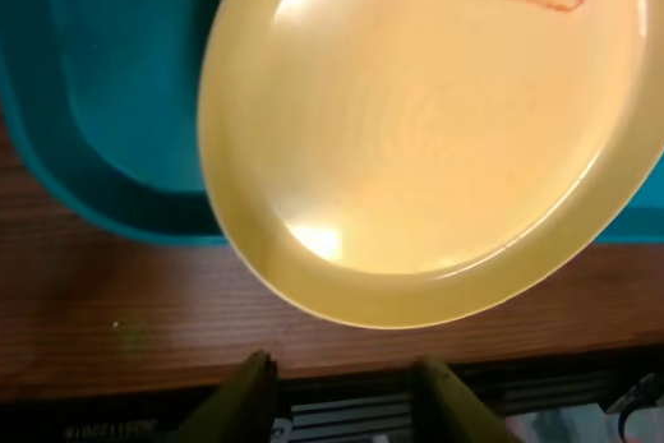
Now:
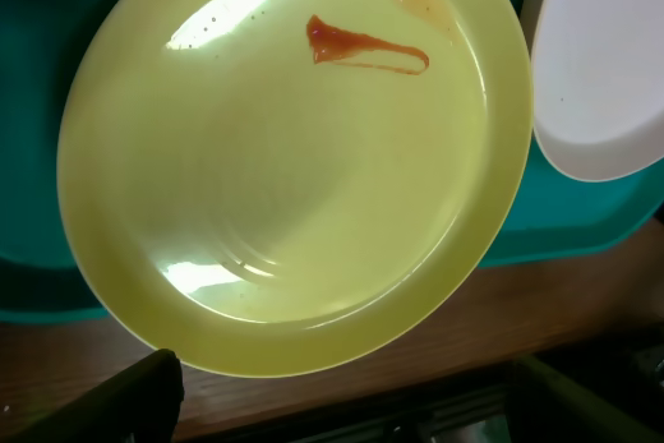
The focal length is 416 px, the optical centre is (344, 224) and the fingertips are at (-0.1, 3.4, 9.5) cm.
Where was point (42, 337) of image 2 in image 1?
[153, 259]
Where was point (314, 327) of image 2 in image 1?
[412, 283]
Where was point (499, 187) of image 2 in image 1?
[638, 151]
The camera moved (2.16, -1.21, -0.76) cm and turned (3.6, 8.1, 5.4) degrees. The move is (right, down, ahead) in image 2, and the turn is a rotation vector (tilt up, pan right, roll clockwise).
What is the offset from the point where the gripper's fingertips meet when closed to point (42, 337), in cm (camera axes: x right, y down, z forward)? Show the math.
Same point in image 1: (153, 259)
Lens distortion: small
Corrected for the turn = (153, 259) rotated by (-3.6, -8.1, -5.4) degrees = (80, 312)
Parallax in x = 80 - 42 = 38 px
Pixels from centre = 80 - 344 = -264 px
Depth = (focal length * move right - pixels from centre * move ahead) / parallax = (416 * 2.16 - (-264) * (-0.76)) / 38 = (898.56 - 200.64) / 38 = 697.92 / 38 = 18.4 cm
Right of the camera ~ -13.5 cm
Down from the camera ~ 5.1 cm
Offset = (right, down, depth) - fingertips = (-13.5, 5.1, 18.4) - (-0.1, 3.4, 9.5) = (-13.4, 1.7, 8.9) cm
Between the fingers? no
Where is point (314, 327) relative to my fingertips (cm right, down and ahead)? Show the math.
Same point in image 1: (412, 283)
Lens distortion: small
Corrected for the turn = (412, 283) rotated by (-3.6, -8.1, -5.4) degrees = (359, 305)
Parallax in x = 359 - 314 = 45 px
Pixels from centre = 359 - 344 = 15 px
Depth = (focal length * move right - pixels from centre * move ahead) / parallax = (416 * 2.16 - 15 * (-0.76)) / 45 = (898.56 - (-11.4)) / 45 = 909.96 / 45 = 20.2 cm
Right of the camera = (x - centre x) * depth / focal length = (314 - 344) * 20.2 / 416 = -1.5 cm
Down from the camera = (y - centre y) * depth / focal length = (327 - 224) * 20.2 / 416 = 5.0 cm
Offset = (right, down, depth) - fingertips = (-1.5, 5.0, 20.2) - (-0.1, 3.4, 9.5) = (-1.4, 1.6, 10.7) cm
Between the fingers? no
